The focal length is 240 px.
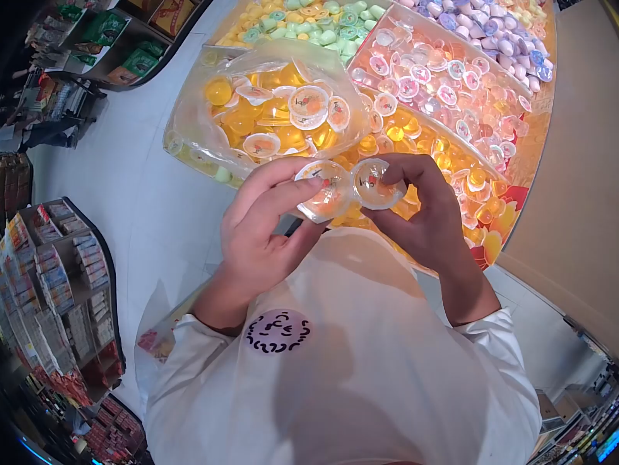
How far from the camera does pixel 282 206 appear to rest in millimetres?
163

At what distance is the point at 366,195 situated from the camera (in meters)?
0.202

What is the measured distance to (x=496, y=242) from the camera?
382mm

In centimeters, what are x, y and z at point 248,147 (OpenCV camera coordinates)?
(-8.1, -11.2, 29.4)

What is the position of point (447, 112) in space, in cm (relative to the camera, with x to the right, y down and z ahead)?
(28.2, -25.4, 39.2)

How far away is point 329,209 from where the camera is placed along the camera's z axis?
190 millimetres

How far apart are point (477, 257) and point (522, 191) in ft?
0.593

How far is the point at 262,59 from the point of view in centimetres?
26.2

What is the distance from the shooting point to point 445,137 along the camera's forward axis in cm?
43.1

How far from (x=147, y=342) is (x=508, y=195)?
130.8 centimetres

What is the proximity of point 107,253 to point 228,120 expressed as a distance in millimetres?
2362

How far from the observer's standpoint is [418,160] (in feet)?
0.577

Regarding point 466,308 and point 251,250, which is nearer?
point 251,250

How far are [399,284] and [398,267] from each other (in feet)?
0.106

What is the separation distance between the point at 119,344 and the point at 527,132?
3.820 m

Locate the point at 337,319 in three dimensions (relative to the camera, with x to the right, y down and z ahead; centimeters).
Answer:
(3.0, 9.7, 25.2)

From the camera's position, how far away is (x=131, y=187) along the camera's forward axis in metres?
1.542

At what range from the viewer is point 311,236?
0.198 m

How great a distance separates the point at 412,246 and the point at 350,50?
51.4cm

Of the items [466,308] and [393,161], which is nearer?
[393,161]
